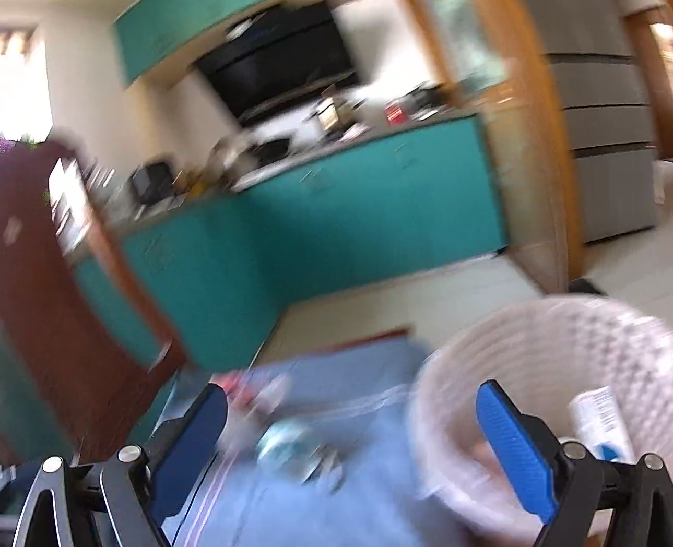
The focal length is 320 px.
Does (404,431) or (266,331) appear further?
(266,331)

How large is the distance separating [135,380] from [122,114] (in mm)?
1775

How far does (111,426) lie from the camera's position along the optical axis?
0.333m

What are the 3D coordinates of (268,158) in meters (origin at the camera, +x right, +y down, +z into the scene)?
(-0.380, -0.641, 1.681)

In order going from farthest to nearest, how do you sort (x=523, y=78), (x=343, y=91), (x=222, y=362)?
1. (x=343, y=91)
2. (x=222, y=362)
3. (x=523, y=78)

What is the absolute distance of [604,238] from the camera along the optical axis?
1.253 meters

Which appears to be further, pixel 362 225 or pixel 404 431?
pixel 362 225

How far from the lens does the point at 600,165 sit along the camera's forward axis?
1.087 m

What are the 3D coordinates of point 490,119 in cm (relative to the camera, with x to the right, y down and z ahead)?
(66.7, -69.8, 119.2)

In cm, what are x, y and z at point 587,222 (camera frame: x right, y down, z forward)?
(122.7, -28.2, 121.4)

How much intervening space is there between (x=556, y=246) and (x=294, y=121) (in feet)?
5.203

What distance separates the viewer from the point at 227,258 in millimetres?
1392

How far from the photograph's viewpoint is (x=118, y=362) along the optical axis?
15.80 inches

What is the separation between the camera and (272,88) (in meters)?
1.703

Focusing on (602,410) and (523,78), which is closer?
(602,410)

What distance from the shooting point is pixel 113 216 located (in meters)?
0.876

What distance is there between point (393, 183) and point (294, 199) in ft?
1.632

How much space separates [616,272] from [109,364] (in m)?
1.683

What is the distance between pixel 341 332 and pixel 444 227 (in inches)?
28.48

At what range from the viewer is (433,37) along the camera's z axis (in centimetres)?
146.1

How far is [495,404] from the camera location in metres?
0.089

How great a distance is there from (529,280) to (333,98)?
4.414 feet

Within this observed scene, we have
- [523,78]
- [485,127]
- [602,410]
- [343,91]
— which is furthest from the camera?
[343,91]
